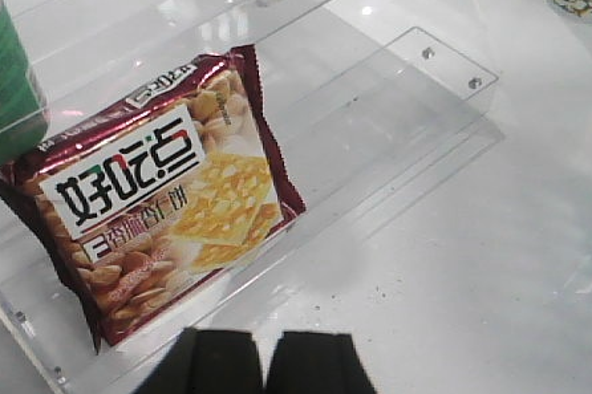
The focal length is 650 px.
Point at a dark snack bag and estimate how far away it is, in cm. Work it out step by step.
Location: (153, 197)
Opposite edges: (52, 259), (266, 123)
Size in pixels = sqrt((266 - 52)^2 + (259 - 123)^2) = 254 px
Actual size: about 13.4 cm
Depth = focal length * actual size / size in pixels = 650 * 13.4 / 254 = 34.3 cm
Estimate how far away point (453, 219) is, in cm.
42.3
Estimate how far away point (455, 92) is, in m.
0.490
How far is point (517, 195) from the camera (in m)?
0.431
